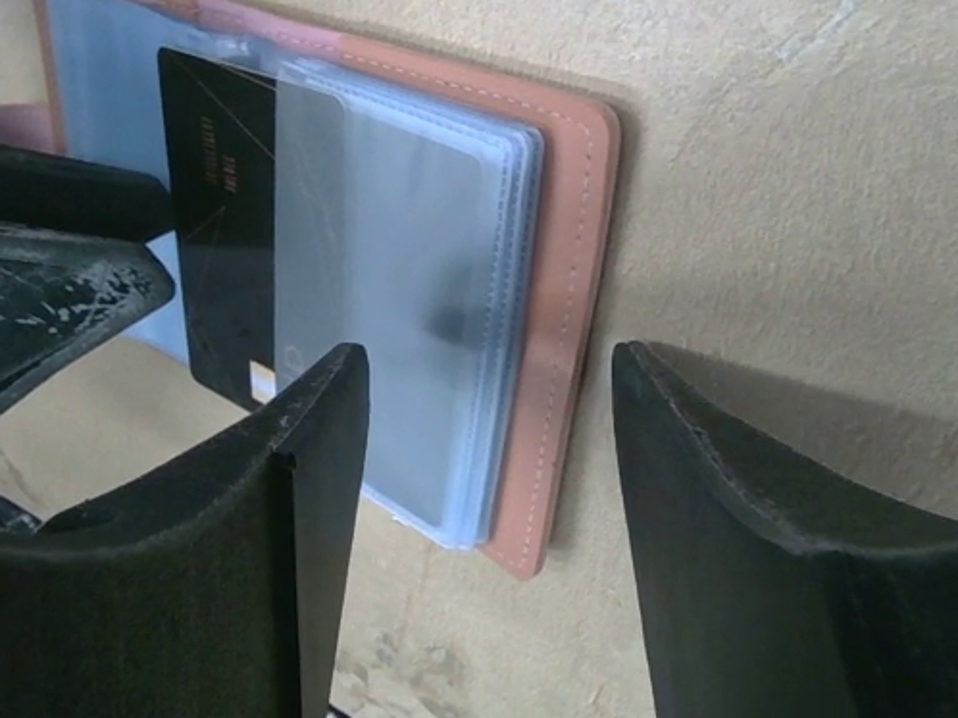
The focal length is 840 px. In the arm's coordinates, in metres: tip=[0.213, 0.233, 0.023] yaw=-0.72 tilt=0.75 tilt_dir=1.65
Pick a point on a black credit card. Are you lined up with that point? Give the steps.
Black credit card: pixel (220, 97)
Spot straight below the gripper: (509, 345)
Error right in the image: about -0.068 m
Error up in the image: about 0.038 m
Image right, in the arm's axes = (cos(yaw), sin(yaw)) = (cos(-0.72), sin(-0.72)) = (0.752, -0.659)
Image up, in the arm's axes = (-sin(yaw), cos(yaw)) = (0.659, 0.752)
Move = error right * image right + error up * image up = -0.068 * (0.752, -0.659) + 0.038 * (0.659, 0.752) = (-0.026, 0.073) m
New position = tip + move = (0.213, 0.233) + (-0.026, 0.073) = (0.187, 0.306) m
Length of the move = sqrt((-0.026)^2 + 0.073^2) = 0.077 m
Lined up (within 0.02 m)? 0.077 >= 0.02, so no
